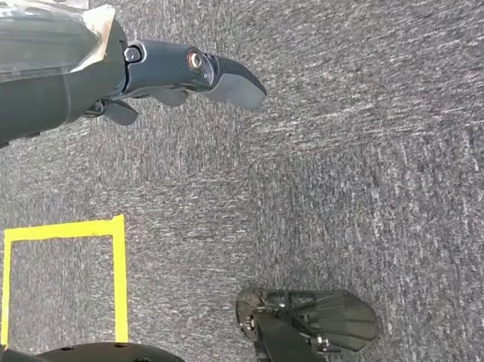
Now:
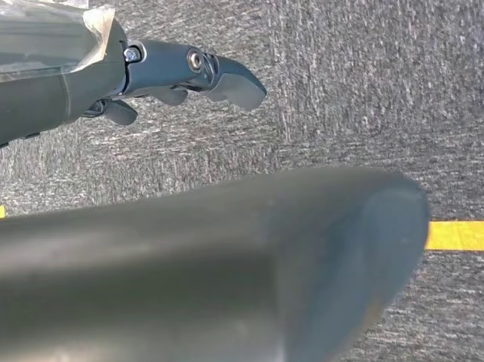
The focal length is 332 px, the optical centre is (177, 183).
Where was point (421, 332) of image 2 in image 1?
out of view
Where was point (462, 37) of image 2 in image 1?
out of view
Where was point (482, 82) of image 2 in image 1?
out of view
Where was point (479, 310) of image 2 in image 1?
out of view
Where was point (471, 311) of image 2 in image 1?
out of view
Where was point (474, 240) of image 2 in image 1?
out of view
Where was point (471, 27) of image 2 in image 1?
out of view
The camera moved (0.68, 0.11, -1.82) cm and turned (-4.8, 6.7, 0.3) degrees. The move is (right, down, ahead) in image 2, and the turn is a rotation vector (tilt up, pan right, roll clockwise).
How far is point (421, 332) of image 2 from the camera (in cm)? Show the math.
In image 1: out of view, so can't triangulate
Depth by eye ≈ 36.6 cm
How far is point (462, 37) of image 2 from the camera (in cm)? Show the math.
In image 1: out of view, so can't triangulate
Depth by eye ≈ 36.6 cm
